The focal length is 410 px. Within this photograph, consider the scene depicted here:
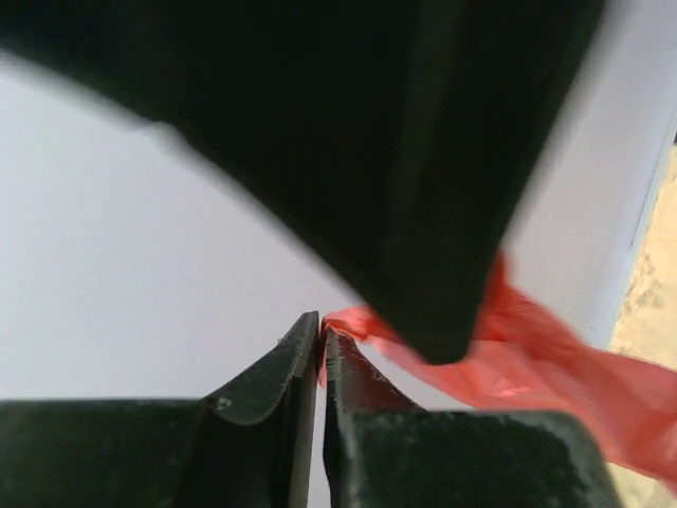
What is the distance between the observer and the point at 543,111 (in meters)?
0.07

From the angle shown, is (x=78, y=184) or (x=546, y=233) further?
(x=546, y=233)

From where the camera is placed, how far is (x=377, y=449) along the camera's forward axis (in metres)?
0.03

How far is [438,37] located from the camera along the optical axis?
57 millimetres

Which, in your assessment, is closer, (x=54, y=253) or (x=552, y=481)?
(x=552, y=481)

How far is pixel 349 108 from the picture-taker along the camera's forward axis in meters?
0.06

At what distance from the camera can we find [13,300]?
496mm

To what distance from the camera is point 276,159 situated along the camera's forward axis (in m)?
0.06

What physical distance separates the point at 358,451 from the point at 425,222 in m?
0.05

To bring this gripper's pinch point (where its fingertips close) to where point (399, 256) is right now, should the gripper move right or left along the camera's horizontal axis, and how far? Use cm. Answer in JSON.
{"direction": "right", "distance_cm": 1.8}

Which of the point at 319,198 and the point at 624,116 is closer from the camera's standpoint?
the point at 319,198

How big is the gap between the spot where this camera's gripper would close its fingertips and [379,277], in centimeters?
7.5

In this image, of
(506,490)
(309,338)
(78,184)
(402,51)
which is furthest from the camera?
(78,184)

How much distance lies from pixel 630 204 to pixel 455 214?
611mm

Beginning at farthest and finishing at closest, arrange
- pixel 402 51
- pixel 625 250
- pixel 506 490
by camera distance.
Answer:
pixel 625 250, pixel 402 51, pixel 506 490

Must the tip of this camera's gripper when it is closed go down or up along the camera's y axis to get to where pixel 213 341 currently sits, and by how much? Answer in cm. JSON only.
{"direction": "down", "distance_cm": 8.2}

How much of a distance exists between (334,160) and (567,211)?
0.58 m

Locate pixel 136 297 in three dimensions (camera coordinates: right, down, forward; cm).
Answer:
(-25.8, 5.0, 50.7)

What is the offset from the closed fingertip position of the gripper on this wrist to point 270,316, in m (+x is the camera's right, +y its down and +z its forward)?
(-0.088, 0.052, 0.381)

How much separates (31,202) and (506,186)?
0.58 meters

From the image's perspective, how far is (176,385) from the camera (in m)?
0.53

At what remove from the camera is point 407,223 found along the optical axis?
0.242ft

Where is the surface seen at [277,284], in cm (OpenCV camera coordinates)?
(-8.7, 3.4, 52.9)

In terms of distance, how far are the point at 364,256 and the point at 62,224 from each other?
0.54 meters

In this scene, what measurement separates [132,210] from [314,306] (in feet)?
0.83

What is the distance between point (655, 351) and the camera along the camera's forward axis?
459 mm

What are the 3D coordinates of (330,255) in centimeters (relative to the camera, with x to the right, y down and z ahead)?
(-0.3, 0.0, 7.3)
